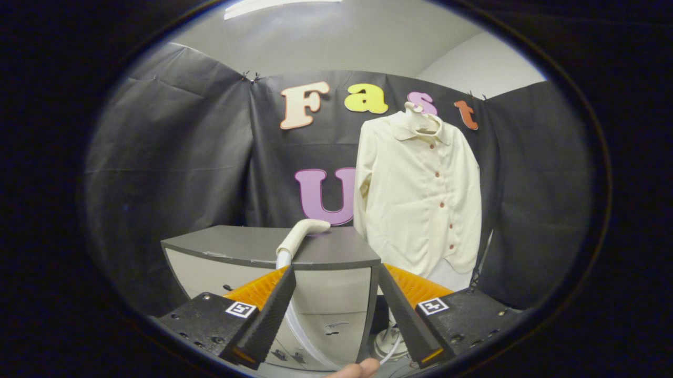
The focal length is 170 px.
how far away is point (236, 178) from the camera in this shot 622 millimeters
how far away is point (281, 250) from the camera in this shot 260 millimeters
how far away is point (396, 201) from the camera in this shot 414 millimeters
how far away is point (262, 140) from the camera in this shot 690 millimeters
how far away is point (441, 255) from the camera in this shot 396 millimeters
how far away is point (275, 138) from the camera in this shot 718 millimeters
